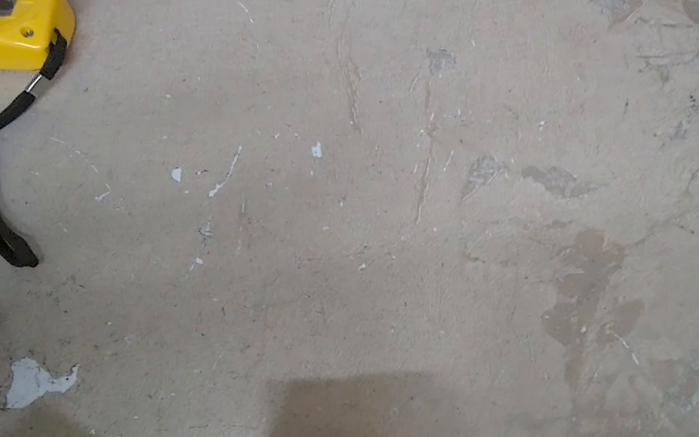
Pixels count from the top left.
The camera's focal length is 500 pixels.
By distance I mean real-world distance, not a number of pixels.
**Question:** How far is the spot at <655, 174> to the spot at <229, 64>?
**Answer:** about 23.6 cm

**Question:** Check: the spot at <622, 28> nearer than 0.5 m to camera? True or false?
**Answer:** true

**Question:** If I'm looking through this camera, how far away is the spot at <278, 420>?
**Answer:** about 21.6 cm

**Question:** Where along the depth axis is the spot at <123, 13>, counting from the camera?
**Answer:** about 33.3 cm

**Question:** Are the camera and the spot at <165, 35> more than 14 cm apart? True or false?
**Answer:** true

